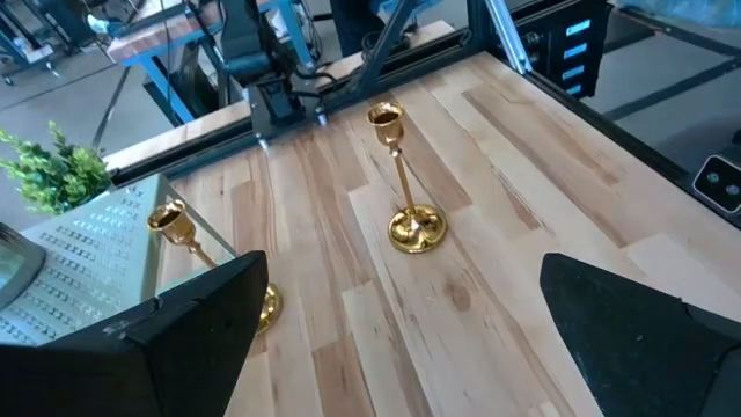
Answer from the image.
How far apart are the fingertips and the shiny gold candle stick holder near x=418, y=226? (Unit: cm) Return JSON. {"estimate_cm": 31.6}
